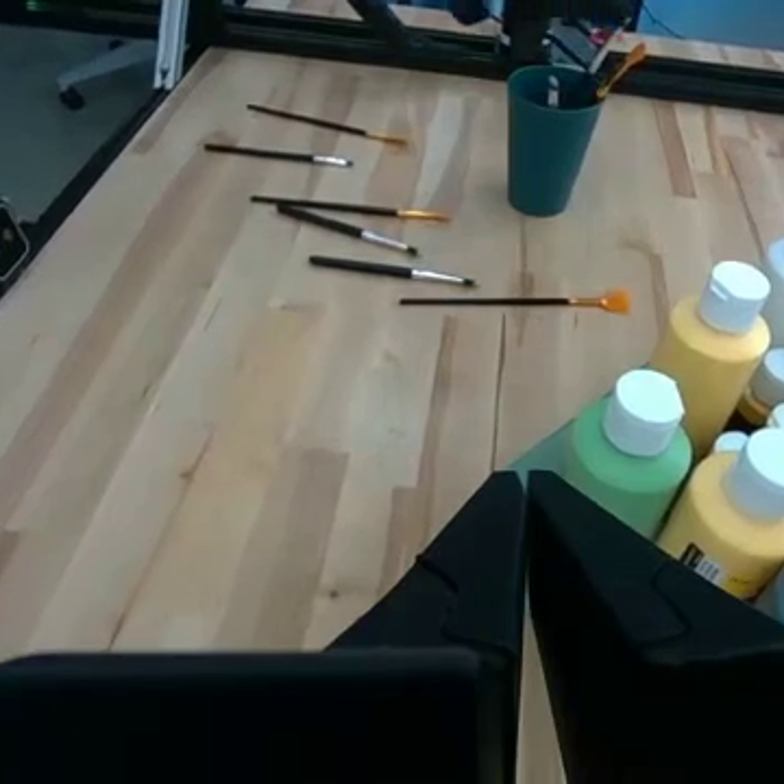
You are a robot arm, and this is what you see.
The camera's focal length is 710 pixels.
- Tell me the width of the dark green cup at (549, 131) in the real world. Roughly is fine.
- 7 cm
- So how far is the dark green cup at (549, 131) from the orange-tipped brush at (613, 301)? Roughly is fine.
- 14 cm
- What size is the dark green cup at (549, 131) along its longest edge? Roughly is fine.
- 12 cm
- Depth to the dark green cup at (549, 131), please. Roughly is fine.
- 56 cm
